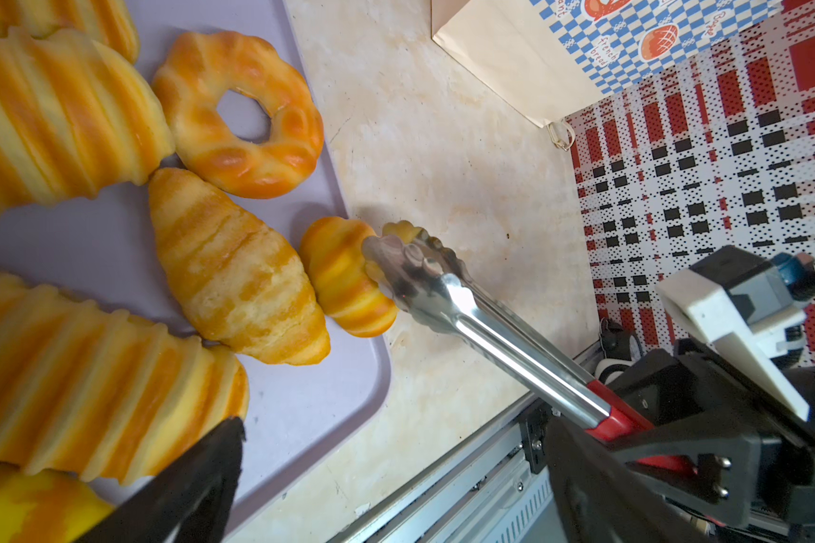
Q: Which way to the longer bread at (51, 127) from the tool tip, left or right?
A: left
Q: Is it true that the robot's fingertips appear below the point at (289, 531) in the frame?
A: no
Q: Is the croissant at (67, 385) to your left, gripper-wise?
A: yes
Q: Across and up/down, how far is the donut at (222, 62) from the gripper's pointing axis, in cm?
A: left 10.4 cm, up 9.9 cm
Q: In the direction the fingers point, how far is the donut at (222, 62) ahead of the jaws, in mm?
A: 168 mm
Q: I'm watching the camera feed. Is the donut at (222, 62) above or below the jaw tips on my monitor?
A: above
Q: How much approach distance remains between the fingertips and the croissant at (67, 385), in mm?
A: 32 mm
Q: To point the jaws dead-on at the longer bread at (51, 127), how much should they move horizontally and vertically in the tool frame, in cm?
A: left 13.6 cm, up 7.3 cm
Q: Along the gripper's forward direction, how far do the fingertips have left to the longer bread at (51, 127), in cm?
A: 7.6 cm
